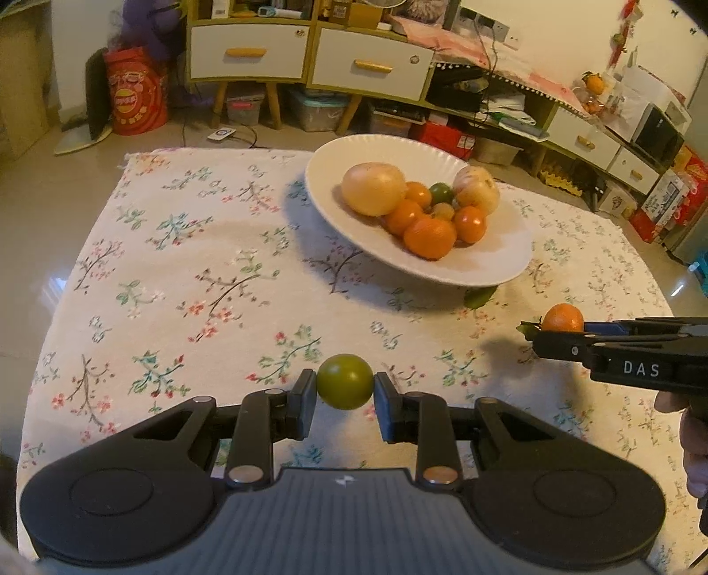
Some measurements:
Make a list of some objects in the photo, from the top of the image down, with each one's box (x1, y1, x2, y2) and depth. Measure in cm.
1. wooden cabinet: [190, 23, 310, 80], 72.6 cm
2. wooden cabinet: [310, 28, 433, 101], 80.8 cm
3. clear plastic storage box: [226, 82, 265, 126], 92.7 cm
4. clear plastic storage box: [289, 87, 348, 132], 98.3 cm
5. red box: [409, 122, 475, 161], 105.2 cm
6. white plate: [305, 134, 531, 287], 25.9 cm
7. large pale yellow fruit: [341, 162, 407, 217], 23.4 cm
8. large pale yellow fruit: [453, 166, 500, 215], 26.7 cm
9. green leaf: [463, 286, 498, 310], 25.9 cm

